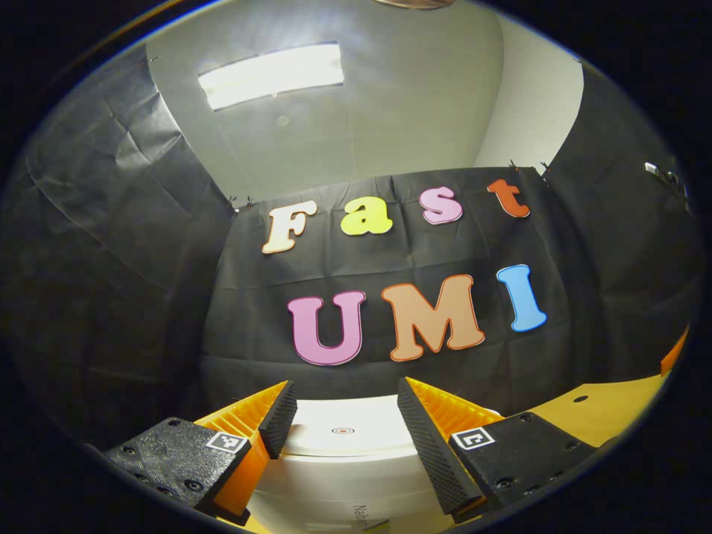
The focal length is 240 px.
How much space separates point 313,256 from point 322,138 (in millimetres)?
1538

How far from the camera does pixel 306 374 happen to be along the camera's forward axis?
27.46 inches

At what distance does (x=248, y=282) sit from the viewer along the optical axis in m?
0.90

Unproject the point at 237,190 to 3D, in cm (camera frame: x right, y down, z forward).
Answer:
(-124.6, -92.5, 215.3)

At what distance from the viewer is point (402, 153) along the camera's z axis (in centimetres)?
204.4

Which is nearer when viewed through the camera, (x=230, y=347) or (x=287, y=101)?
(x=230, y=347)

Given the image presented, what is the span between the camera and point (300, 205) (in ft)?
3.64

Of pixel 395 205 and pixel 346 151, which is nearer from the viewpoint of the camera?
pixel 395 205

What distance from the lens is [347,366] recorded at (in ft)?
2.31

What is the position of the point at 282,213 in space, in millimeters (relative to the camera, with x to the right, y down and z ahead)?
(-363, -299, 1095)

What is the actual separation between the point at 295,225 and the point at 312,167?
1.37 m

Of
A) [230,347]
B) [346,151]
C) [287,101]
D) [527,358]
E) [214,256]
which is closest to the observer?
[527,358]

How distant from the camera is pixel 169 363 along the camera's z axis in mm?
564

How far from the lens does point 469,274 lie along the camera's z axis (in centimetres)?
80.2

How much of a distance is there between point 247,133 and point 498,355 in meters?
2.40

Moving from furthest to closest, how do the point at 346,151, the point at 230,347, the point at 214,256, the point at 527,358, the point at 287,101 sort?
the point at 346,151 > the point at 287,101 > the point at 214,256 > the point at 230,347 > the point at 527,358

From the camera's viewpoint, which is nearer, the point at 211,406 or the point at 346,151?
the point at 211,406

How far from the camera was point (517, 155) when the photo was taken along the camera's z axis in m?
1.44

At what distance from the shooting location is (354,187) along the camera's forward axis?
3.763ft

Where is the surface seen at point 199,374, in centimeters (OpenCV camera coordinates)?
(-60.4, 48.1, 67.7)

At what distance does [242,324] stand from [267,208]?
0.69 meters

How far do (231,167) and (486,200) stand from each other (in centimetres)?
218.7

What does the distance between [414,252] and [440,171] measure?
0.59 metres
